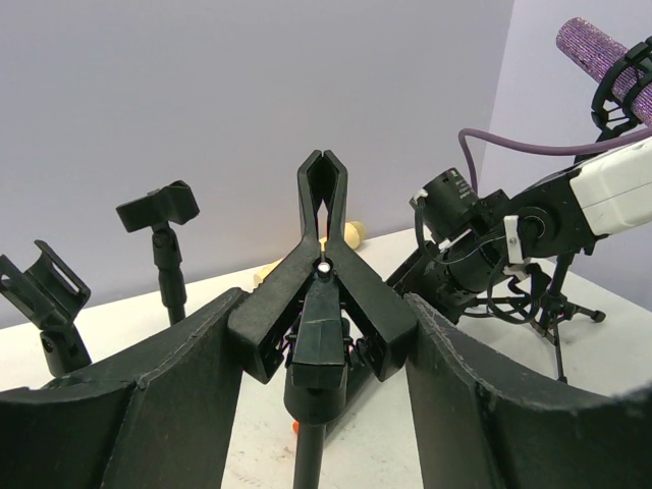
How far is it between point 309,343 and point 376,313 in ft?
0.067

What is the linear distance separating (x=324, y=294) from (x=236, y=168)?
573mm

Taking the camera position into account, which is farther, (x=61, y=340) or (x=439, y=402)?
(x=61, y=340)

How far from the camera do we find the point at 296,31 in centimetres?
62.7

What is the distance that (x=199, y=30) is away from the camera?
1.855 feet

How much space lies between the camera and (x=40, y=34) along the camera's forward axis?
1.608ft

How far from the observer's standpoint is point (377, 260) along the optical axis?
77.3 cm

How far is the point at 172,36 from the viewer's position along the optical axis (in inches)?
21.81

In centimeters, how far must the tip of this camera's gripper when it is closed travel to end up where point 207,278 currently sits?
60.0

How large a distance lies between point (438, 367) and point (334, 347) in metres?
0.030

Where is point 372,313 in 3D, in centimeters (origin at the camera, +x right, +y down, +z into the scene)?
(1.3, 1.9, 11.9)

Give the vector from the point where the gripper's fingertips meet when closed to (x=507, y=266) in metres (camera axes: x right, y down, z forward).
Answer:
(0.157, 0.000, 0.225)

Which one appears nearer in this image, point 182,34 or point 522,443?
point 522,443

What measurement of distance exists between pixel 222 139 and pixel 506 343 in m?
0.487

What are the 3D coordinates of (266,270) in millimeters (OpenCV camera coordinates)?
(-92, 40, 689)

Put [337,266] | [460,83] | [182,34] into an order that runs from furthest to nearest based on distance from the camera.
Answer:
[460,83] → [182,34] → [337,266]

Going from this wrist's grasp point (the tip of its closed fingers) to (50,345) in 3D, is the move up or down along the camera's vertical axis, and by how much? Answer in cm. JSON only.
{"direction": "down", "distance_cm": 4.9}

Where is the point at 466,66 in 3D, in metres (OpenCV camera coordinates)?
(0.259, -0.327, 0.805)

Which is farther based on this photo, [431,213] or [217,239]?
[217,239]

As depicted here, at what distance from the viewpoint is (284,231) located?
2.480ft

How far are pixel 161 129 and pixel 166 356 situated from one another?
56.5cm

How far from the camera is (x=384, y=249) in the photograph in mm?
810

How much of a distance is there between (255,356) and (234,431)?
379 mm

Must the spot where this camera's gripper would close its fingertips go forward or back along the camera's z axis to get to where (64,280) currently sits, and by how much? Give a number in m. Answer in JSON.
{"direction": "forward", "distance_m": 0.140}

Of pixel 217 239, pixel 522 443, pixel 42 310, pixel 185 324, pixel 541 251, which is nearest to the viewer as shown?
pixel 522 443

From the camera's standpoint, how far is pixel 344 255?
0.442 feet

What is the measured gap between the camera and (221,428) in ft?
0.384
